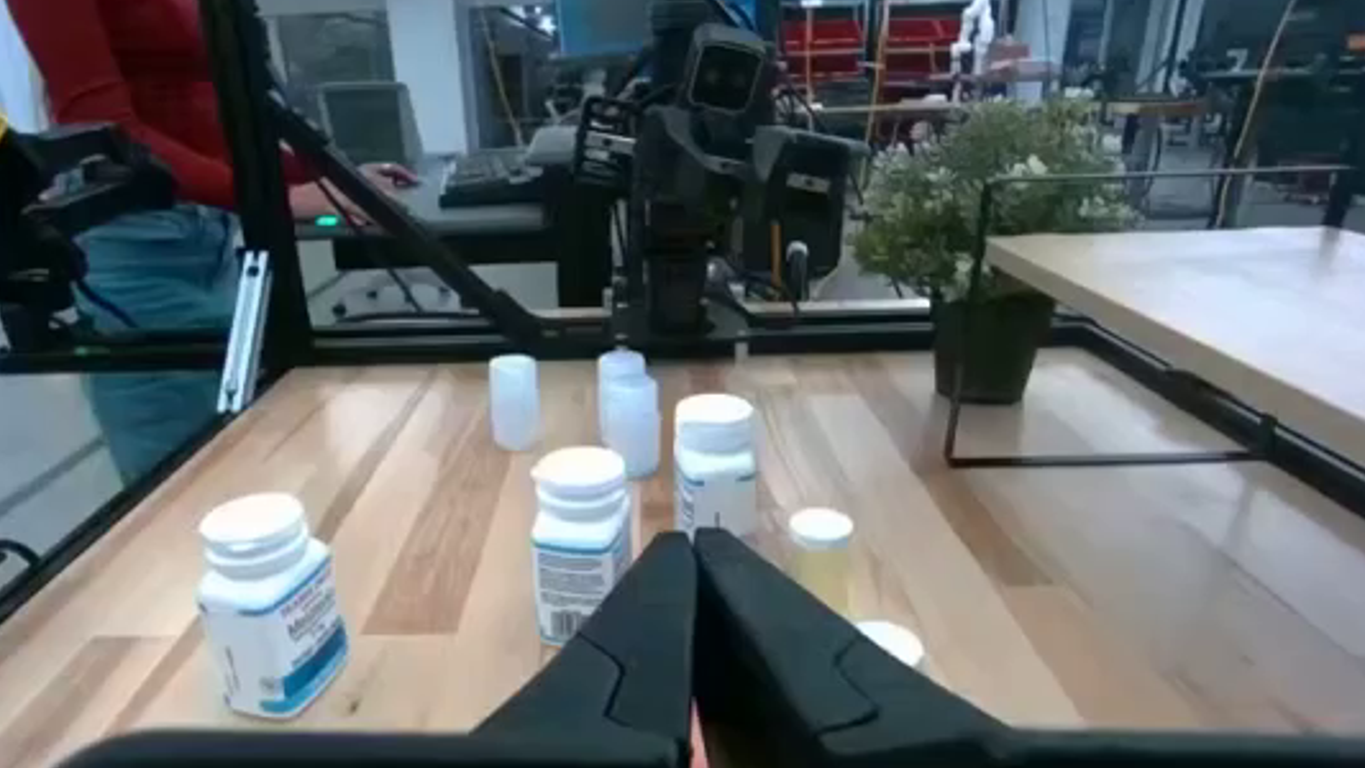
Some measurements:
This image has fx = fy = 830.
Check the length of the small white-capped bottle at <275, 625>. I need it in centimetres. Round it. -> A ruler laid along the small white-capped bottle at <275, 625> would read about 9 centimetres.
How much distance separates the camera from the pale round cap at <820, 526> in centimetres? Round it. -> The estimated depth of the pale round cap at <820, 526> from the camera is 36 centimetres.
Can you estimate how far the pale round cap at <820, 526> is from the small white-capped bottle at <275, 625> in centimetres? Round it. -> In the real scene, the small white-capped bottle at <275, 625> and the pale round cap at <820, 526> are separated by 23 centimetres, point to point.
